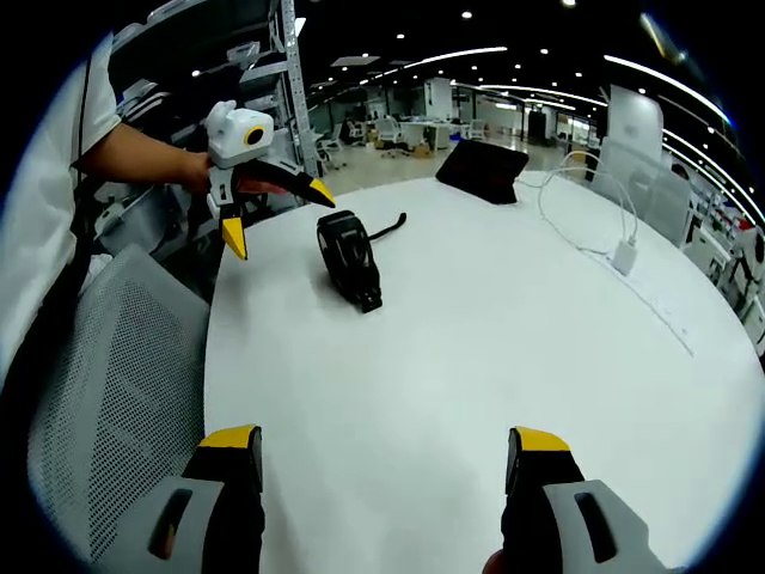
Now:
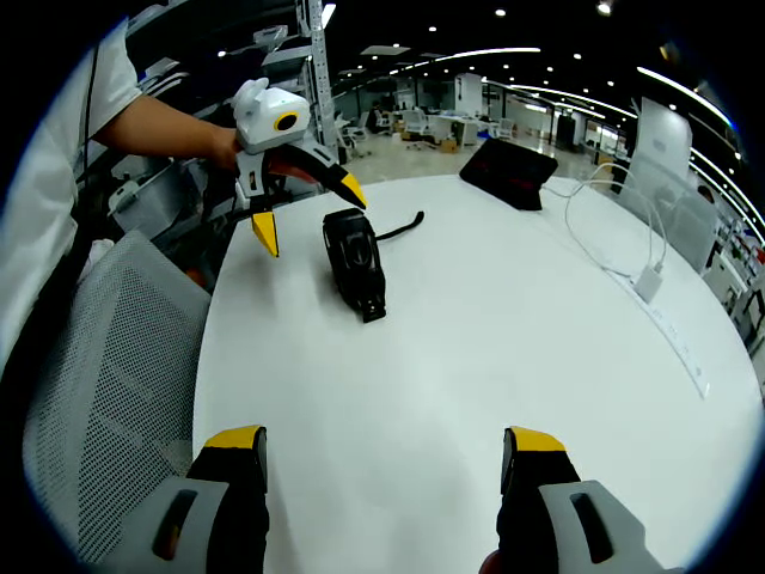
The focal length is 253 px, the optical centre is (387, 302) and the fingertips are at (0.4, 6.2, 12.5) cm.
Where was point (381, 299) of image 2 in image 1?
[376, 290]
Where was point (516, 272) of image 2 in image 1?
[498, 258]
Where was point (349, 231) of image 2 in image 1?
[343, 230]
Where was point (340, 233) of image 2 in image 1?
[335, 233]
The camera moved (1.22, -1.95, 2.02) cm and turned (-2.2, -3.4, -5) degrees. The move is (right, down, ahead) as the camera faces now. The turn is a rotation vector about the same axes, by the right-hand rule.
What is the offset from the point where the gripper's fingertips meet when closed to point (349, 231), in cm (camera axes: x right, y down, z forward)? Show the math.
Match in image 1: (343, 230)
Lens distortion: small
With the camera's turn undone = (343, 230) rotated by (2.2, 3.4, 5) degrees = (365, 217)
Parallax in x = 365 - 349 = 16 px
Pixels from centre = 365 - 387 = -22 px
Depth = (focal length * move right - pixels from centre * move ahead) / parallax = (253 * 1.22 - (-22) * 2.02) / 16 = (308.66 - (-44.44)) / 16 = 353.1 / 16 = 22.1 cm
Right of the camera: about -3.4 cm
Down from the camera: about -6.5 cm
Offset = (right, down, depth) - fingertips = (-3.4, -6.5, 22.1) - (0.4, 6.2, 12.5) = (-3.8, -12.7, 9.6) cm
Between the fingers? no
